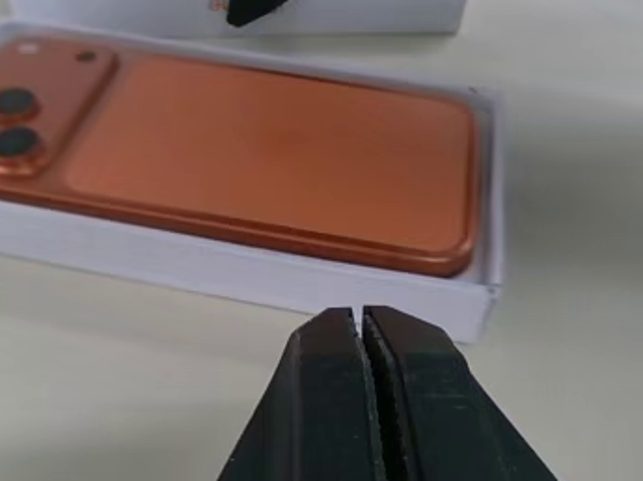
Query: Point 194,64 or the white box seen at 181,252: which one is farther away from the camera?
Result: Point 194,64 is the farther one.
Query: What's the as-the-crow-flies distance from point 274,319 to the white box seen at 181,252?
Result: Best guess: 0.030 metres.
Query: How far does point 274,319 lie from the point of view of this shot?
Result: It's about 0.193 metres away.
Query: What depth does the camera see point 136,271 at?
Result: Maybe 0.193 metres.
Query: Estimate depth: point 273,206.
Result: About 0.187 metres.
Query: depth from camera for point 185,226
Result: Somewhere near 0.183 metres.
